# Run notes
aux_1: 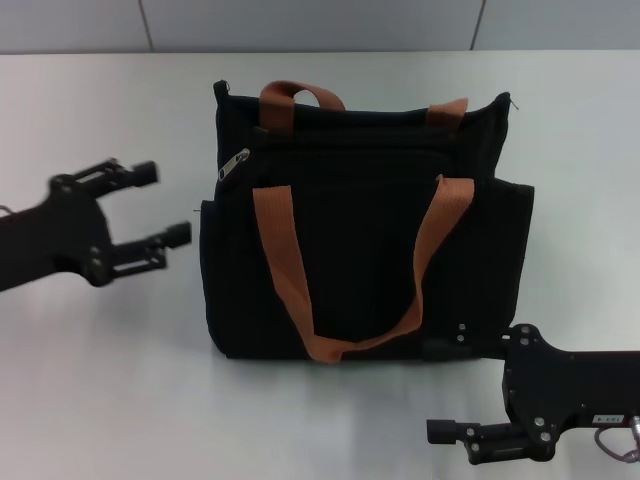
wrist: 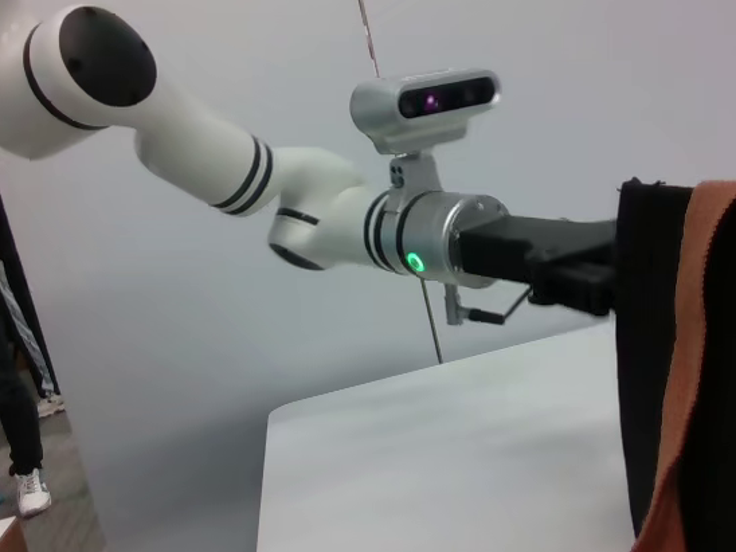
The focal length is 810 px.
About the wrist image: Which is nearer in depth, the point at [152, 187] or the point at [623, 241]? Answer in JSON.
{"result": "point at [623, 241]"}
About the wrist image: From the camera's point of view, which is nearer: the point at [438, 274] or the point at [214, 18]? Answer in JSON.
{"result": "point at [438, 274]"}
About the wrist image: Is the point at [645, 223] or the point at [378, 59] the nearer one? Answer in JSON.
{"result": "point at [645, 223]"}
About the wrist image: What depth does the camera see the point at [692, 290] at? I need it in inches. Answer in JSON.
{"result_in": 12.3}
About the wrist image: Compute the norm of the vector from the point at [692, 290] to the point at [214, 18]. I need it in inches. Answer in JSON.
{"result_in": 25.3}
